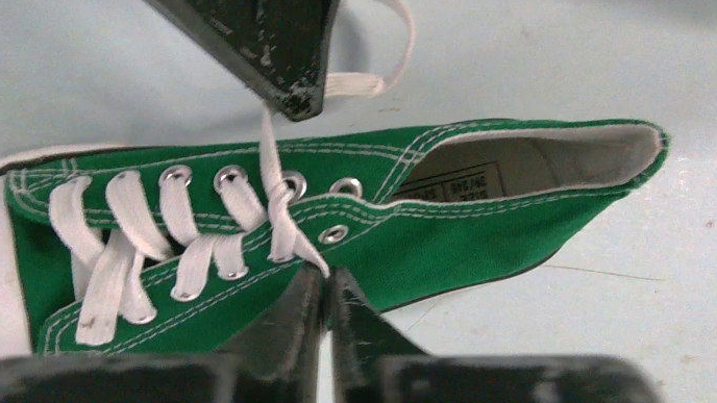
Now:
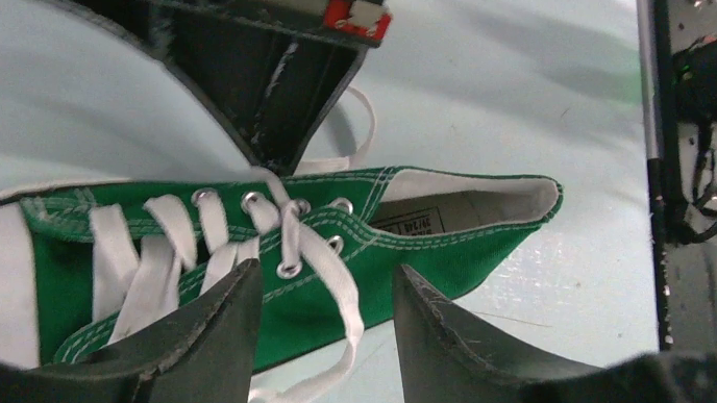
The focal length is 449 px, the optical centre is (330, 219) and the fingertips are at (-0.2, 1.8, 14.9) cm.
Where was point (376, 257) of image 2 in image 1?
[397, 229]
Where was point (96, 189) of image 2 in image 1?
[82, 158]
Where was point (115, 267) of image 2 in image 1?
[78, 252]
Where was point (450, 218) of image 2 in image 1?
[513, 174]
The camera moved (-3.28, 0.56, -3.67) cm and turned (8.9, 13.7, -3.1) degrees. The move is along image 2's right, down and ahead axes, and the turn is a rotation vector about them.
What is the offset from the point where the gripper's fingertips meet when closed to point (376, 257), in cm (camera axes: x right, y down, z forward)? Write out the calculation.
Same point in image 1: (397, 229)
Lens distortion: small
With the camera's turn undone = (397, 229) rotated by (-8.9, -13.7, 3.1) degrees = (287, 300)
Parallax in x = 287 - 376 = -89 px
Pixels from centre = 287 - 330 = -43 px
Depth = (focal length * move right - pixels from centre * move ahead) / parallax = (449 * (-3.28) - (-43) * (-3.67)) / (-89) = (-1472.72 - 157.81) / (-89) = -1630.53 / (-89) = 18.3 cm
Right of the camera = (x - centre x) * depth / focal length = (376 - 330) * 18.3 / 449 = 1.9 cm
Down from the camera = (y - centre y) * depth / focal length = (257 - 219) * 18.3 / 449 = 1.5 cm
Offset = (right, down, depth) - fingertips = (1.9, 1.5, 18.3) - (-0.2, 1.8, 14.9) = (2.1, -0.3, 3.4) cm
Is that point where the fingertips would close? no
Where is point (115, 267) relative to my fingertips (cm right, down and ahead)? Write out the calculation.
Same point in image 1: (78, 252)
Lens distortion: small
With the camera's turn undone = (78, 252) rotated by (-8.9, -13.7, 3.1) degrees = (-102, 317)
Parallax in x = -102 - 115 = -217 px
Pixels from centre = -102 - 330 = -432 px
Depth = (focal length * move right - pixels from centre * move ahead) / parallax = (449 * (-3.28) - (-432) * (-3.67)) / (-217) = (-1472.72 - 1585.44) / (-217) = -3058.16 / (-217) = 14.1 cm
Right of the camera = (x - centre x) * depth / focal length = (115 - 330) * 14.1 / 449 = -6.8 cm
Down from the camera = (y - centre y) * depth / focal length = (267 - 219) * 14.1 / 449 = 1.5 cm
Offset = (right, down, depth) - fingertips = (-6.8, 1.5, 14.1) - (-0.2, 1.8, 14.9) = (-6.6, -0.3, -0.8) cm
Is that point where the fingertips would close? no
